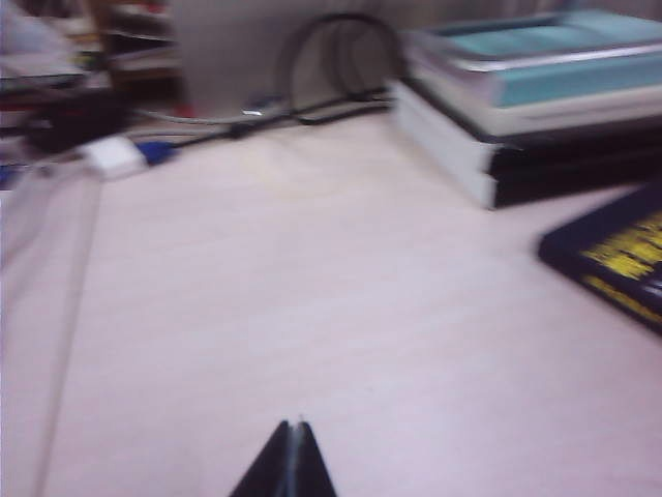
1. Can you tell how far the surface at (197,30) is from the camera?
49.3 centimetres.
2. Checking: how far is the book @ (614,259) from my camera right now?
30.6 centimetres.
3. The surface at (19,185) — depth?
40.0 centimetres.
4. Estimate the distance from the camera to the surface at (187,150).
49.5 centimetres.
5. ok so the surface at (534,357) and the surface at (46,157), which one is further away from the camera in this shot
The surface at (46,157).
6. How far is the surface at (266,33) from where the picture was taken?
51.2 centimetres.
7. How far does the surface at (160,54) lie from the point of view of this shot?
55.1 centimetres.
